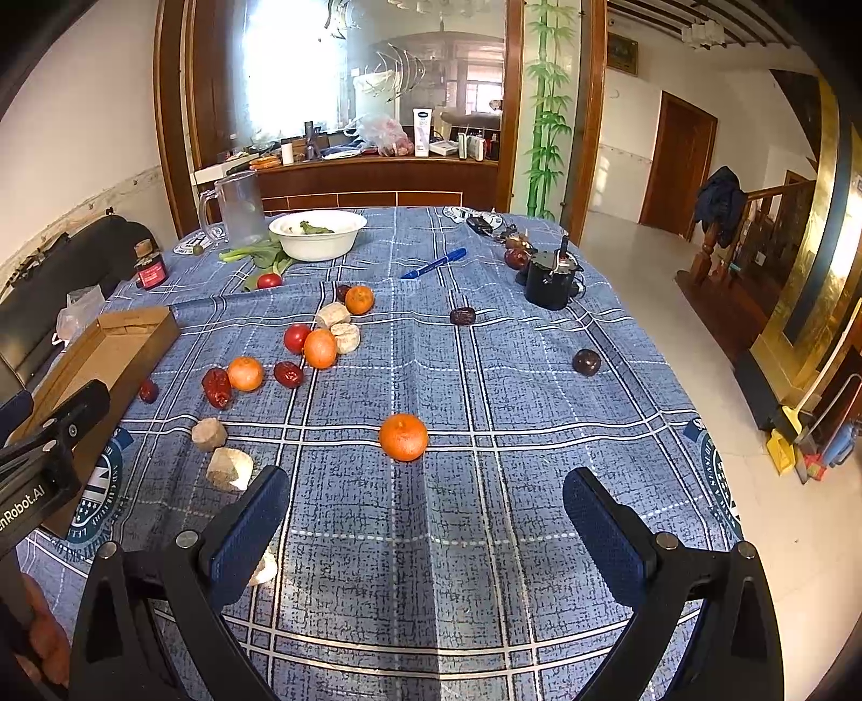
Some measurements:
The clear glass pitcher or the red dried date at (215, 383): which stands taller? the clear glass pitcher
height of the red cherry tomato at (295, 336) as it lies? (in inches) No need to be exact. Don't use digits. one inch
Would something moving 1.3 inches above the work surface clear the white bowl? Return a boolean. false
